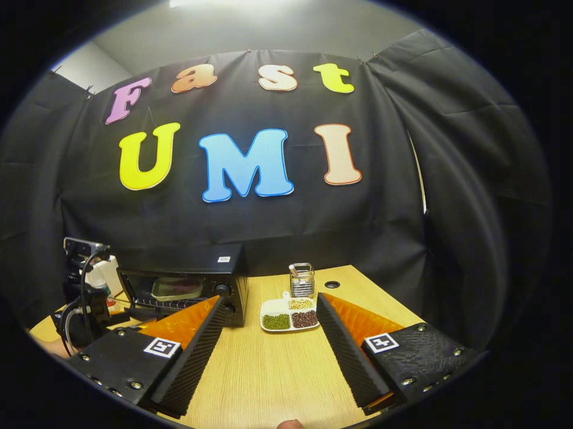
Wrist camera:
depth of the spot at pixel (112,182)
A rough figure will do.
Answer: about 58 cm
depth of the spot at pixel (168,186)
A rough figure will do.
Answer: about 62 cm
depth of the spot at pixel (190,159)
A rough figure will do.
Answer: about 63 cm
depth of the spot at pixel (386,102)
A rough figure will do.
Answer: about 69 cm
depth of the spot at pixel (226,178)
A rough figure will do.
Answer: about 65 cm
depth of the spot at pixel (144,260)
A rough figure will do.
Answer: about 42 cm
